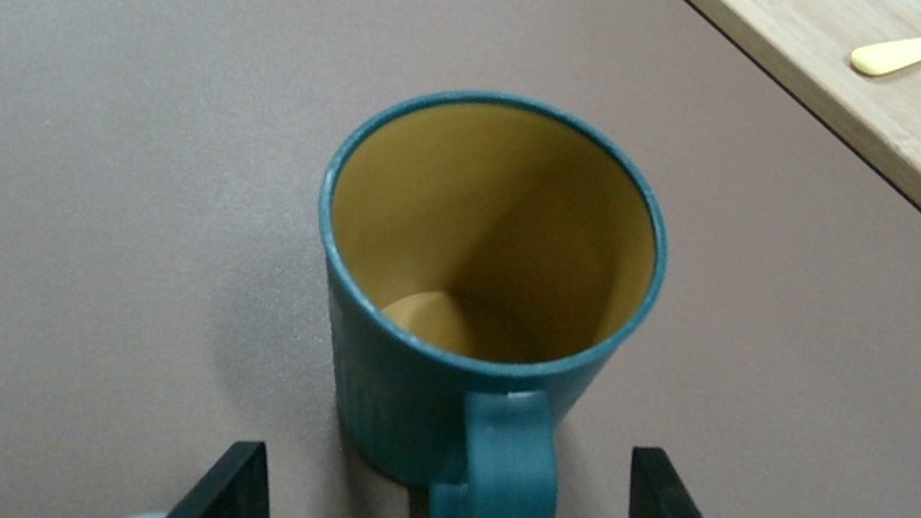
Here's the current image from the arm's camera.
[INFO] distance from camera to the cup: 216 mm.
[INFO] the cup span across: 61 mm.
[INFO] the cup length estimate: 118 mm.
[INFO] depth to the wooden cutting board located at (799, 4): 406 mm.
